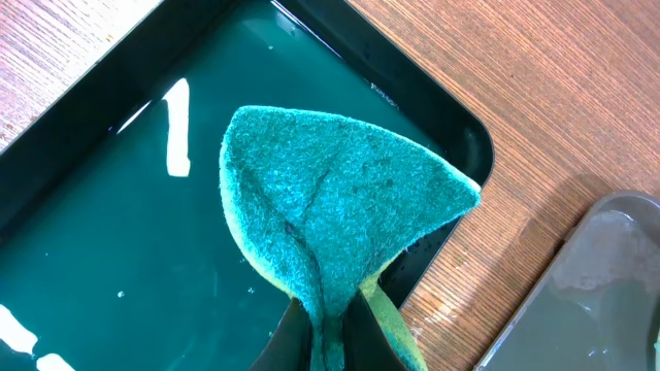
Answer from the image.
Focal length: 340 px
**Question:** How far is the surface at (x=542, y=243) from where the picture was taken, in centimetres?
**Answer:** 23.9 cm.

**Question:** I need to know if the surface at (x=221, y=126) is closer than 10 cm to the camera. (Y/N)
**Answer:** N.

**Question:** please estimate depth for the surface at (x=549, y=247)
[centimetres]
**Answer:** 23.9 cm.

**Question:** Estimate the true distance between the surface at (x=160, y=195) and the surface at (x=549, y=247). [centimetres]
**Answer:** 26.2 cm.

